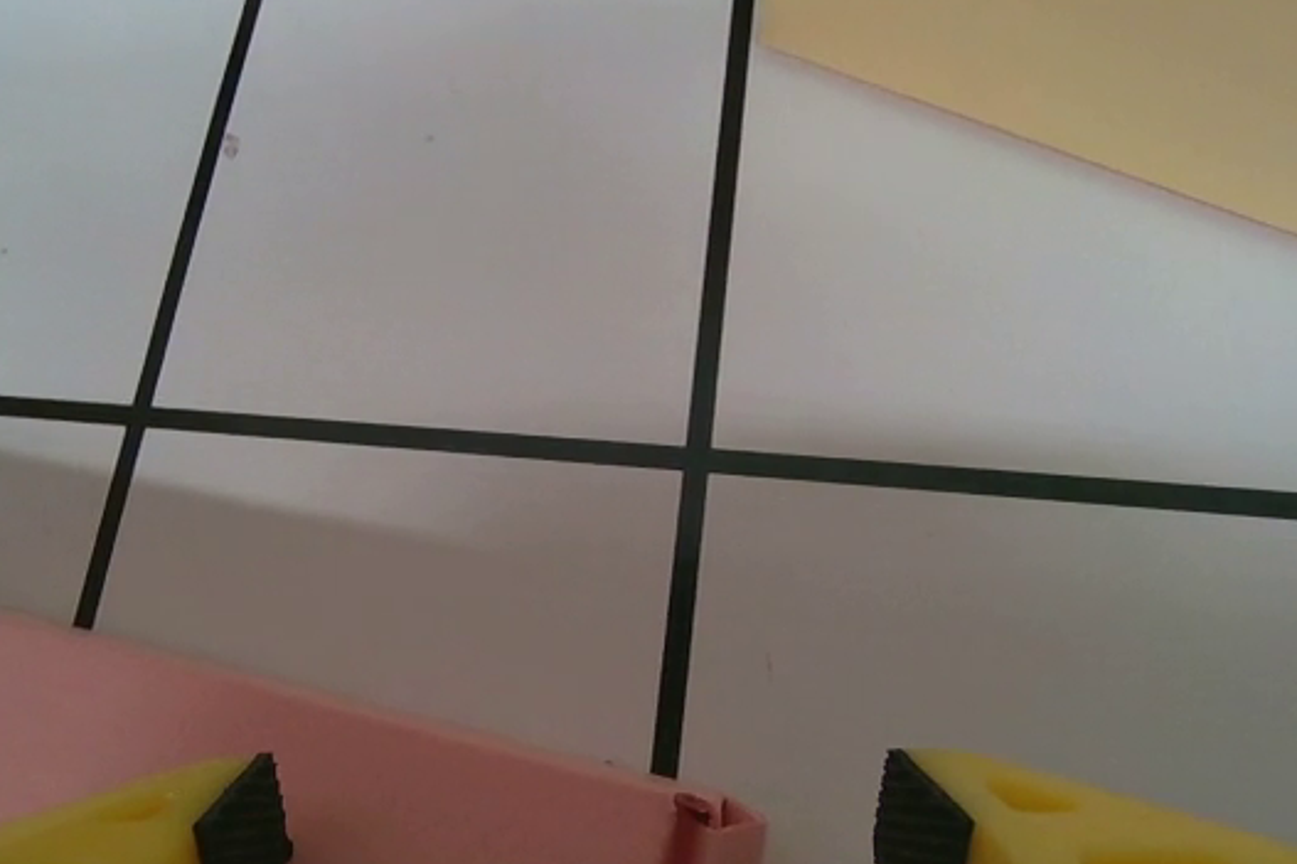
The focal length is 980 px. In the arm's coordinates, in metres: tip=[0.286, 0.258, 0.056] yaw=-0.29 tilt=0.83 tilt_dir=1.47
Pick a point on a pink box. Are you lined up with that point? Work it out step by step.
Pink box: pixel (387, 857)
Going straight down, the gripper lands at: (579, 807)
Error right in the picture ≈ -0.018 m
Error up in the picture ≈ -0.004 m
Picture right, in the arm's axes = (cos(yaw), sin(yaw)) = (cos(-0.29), sin(-0.29)) = (0.958, -0.286)
Picture up, in the arm's axes = (-sin(yaw), cos(yaw)) = (0.286, 0.958)
Move = error right × picture right + error up × picture up = -0.018 × (0.958, -0.286) + (-0.004) × (0.286, 0.958) = (-0.018, 0.001) m
Goal = tip + move = (0.286, 0.258) + (-0.018, 0.001) = (0.268, 0.259) m
Distance to move = √((-0.018)² + 0.001²) = 0.018 m
Lined up (within 0.02 m)? 0.018 < 0.02, so yes
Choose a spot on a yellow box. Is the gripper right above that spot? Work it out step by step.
Yellow box: pixel (1076, 20)
Going straight down, the gripper lands at: (579, 807)
Error right in the picture ≈ 0.067 m
Error up in the picture ≈ 0.099 m
Picture right, in the arm's axes = (cos(yaw), sin(yaw)) = (cos(-0.29), sin(-0.29)) = (0.958, -0.286)
Picture up, in the arm's axes = (-sin(yaw), cos(yaw)) = (0.286, 0.958)
Move = error right × picture right + error up × picture up = 0.067 × (0.958, -0.286) + 0.099 × (0.286, 0.958) = (0.092, 0.076) m
Goal = tip + move = (0.286, 0.258) + (0.092, 0.076) = (0.378, 0.334) m
Distance to move = √(0.092² + 0.076²) = 0.119 m
Lined up (within 0.02 m)? 0.119 ≥ 0.02, so no
